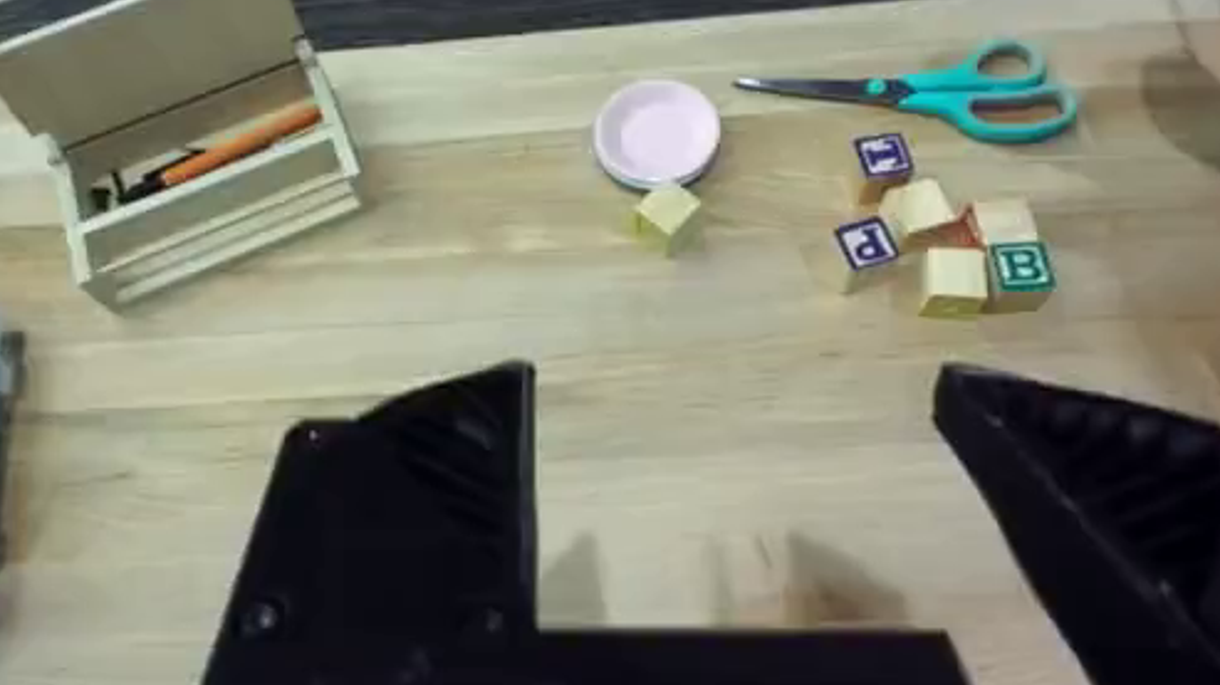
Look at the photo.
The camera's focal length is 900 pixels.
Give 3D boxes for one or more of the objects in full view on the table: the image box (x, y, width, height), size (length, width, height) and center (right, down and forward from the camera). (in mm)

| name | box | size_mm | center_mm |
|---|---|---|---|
| wooden letter block | [987, 242, 70, 72] | [32, 31, 32] | [227, -35, 535] |
| wooden letter block | [921, 247, 66, 72] | [34, 33, 31] | [192, -32, 535] |
| wooden letter block | [827, 215, 71, 77] | [33, 32, 31] | [147, -49, 545] |
| wooden letter block | [878, 178, 85, 74] | [37, 37, 32] | [180, -71, 553] |
| wooden letter block | [631, 183, 69, 72] | [36, 33, 33] | [35, -72, 559] |
| wooden letter block | [854, 134, 59, 71] | [31, 31, 32] | [165, -104, 568] |
| pink bowl | [594, 79, 126, 111] | [82, 78, 17] | [30, -134, 595] |

